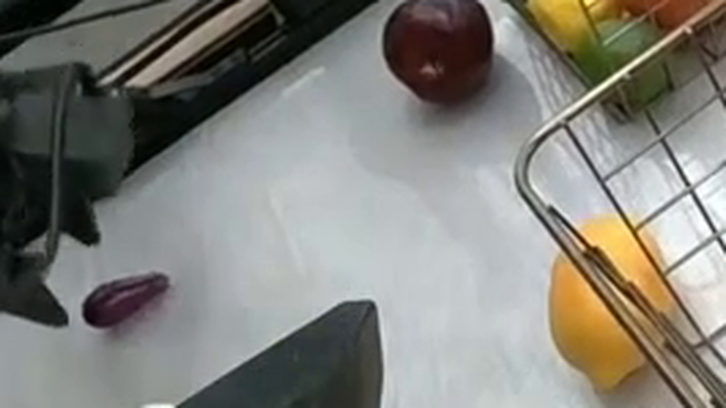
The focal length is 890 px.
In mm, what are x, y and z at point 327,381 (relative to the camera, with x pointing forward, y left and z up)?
(86, 3, -17)

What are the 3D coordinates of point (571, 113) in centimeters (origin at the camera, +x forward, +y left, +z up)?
(31.8, -7.6, 3.3)

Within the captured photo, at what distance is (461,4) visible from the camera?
0.530 meters

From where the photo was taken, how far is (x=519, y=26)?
1.902 feet

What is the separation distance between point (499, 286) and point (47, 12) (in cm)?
69.5

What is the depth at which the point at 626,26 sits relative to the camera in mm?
461

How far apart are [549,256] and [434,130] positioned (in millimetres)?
144

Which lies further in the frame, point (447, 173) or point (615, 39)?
point (447, 173)

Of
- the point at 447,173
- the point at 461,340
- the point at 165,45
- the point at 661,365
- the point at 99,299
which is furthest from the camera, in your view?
the point at 165,45

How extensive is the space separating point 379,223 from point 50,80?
0.631 feet

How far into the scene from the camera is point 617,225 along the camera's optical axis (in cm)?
37.3

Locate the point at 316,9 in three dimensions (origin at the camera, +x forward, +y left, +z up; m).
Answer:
(0.697, 0.033, 0.149)

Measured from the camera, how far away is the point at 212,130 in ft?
2.329

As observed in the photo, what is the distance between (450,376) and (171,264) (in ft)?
0.849

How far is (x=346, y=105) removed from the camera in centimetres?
63.1

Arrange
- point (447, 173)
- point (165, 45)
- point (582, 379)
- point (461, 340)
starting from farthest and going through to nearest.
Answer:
1. point (165, 45)
2. point (447, 173)
3. point (461, 340)
4. point (582, 379)

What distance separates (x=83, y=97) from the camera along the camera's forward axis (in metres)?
0.493

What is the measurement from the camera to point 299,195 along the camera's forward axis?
0.596 m

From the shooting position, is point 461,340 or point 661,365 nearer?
point 661,365

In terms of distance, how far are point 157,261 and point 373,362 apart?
55.1cm

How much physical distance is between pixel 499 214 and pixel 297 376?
0.407 meters

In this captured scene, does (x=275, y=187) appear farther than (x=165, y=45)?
No

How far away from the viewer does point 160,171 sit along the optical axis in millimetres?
711
